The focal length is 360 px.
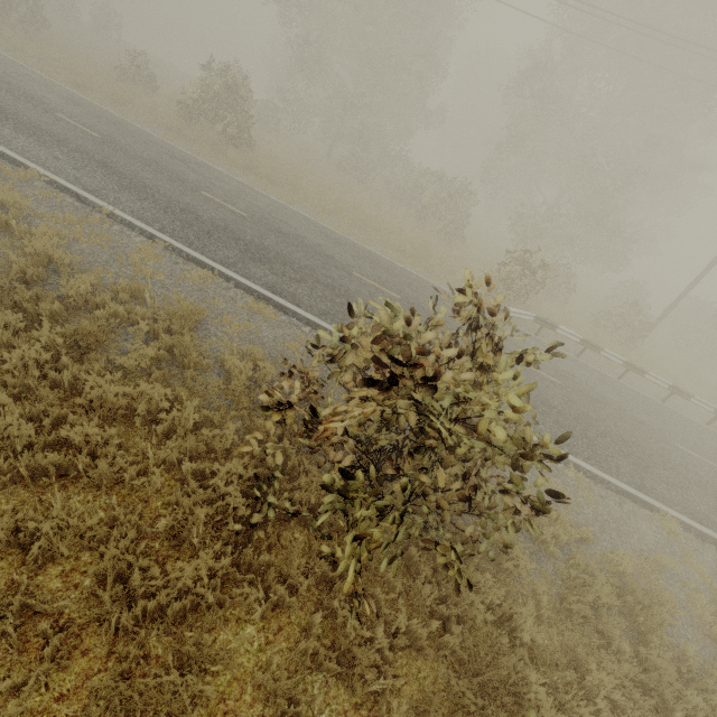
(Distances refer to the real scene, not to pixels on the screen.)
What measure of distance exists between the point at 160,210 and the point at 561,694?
1270 cm

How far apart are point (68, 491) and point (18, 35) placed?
2835cm

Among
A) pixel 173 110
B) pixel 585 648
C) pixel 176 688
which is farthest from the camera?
pixel 173 110

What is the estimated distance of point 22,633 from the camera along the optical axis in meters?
3.27

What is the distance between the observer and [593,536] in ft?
23.0

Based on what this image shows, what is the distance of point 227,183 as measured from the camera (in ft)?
46.1

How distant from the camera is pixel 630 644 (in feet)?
18.2

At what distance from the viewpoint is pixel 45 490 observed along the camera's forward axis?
419cm

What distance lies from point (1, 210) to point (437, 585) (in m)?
11.0

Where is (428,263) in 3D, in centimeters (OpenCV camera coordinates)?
(319, -431, 1633)

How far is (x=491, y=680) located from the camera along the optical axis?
4.16 meters

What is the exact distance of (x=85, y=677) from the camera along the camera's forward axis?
3213mm

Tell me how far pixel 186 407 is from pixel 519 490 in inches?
175

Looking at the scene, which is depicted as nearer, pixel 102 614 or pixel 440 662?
pixel 102 614

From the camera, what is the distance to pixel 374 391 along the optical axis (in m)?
3.12

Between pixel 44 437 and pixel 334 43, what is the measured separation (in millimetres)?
32258

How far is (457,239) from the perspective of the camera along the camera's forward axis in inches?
860

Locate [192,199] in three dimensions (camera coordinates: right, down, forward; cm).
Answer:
(-522, -498, 1126)

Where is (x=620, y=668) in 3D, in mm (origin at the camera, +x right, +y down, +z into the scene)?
(3574, 4233, 4898)

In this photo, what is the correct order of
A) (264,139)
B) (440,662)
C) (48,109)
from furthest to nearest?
1. (264,139)
2. (48,109)
3. (440,662)

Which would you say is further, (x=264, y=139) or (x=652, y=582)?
(x=264, y=139)

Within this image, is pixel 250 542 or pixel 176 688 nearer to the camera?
pixel 176 688
